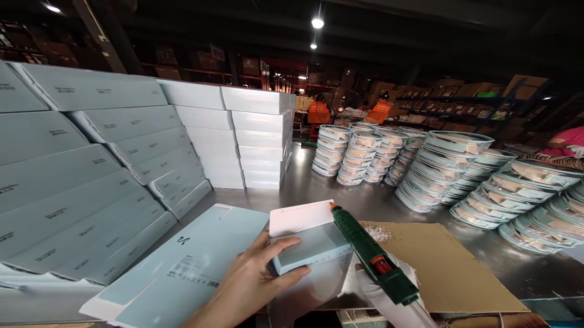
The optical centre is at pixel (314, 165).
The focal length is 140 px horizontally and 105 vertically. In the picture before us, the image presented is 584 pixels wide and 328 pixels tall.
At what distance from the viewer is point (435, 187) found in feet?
1.679

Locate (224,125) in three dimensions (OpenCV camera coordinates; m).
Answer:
(-0.249, -0.146, 0.403)

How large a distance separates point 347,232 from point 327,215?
76mm

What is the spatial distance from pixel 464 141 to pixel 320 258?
53.7 centimetres

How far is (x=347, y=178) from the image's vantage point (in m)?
0.700

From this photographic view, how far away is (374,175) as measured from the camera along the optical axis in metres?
0.747

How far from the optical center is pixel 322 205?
11.62 inches

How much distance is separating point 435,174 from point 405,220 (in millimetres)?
279

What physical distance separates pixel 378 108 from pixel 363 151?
3334 mm

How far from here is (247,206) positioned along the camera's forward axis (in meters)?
0.667

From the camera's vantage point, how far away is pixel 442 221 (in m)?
0.631

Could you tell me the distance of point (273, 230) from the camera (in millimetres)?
245

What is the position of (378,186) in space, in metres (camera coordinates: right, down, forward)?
(0.345, 0.150, 0.765)

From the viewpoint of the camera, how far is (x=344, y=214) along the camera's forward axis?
0.254 meters

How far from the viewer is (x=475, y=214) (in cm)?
53.0

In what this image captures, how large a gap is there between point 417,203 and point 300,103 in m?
4.000

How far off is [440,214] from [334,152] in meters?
0.605

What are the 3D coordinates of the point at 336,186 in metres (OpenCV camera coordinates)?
(0.123, 0.149, 0.788)
